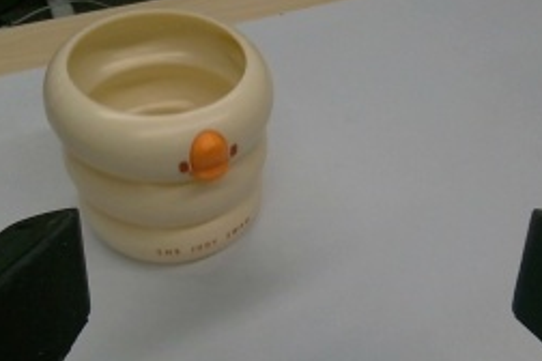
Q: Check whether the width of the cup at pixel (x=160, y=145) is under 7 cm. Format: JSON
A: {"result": false}
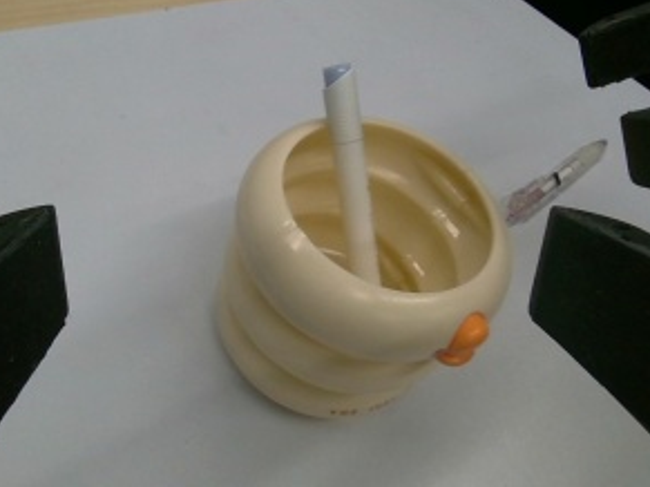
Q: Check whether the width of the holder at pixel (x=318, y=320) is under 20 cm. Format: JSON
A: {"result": true}
